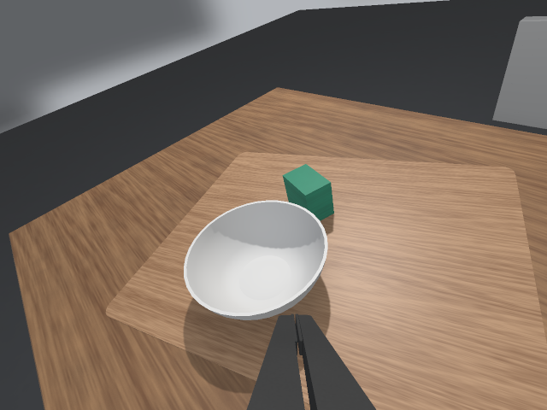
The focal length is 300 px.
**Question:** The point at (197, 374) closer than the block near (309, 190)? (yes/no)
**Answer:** yes

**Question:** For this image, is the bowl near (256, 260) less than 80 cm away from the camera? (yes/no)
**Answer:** yes

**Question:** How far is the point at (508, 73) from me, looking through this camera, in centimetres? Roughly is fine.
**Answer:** 151

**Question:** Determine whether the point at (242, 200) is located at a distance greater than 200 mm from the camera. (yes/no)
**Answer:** yes

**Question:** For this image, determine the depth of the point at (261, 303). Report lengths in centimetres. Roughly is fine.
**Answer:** 31

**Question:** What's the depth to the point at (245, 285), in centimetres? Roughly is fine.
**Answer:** 33

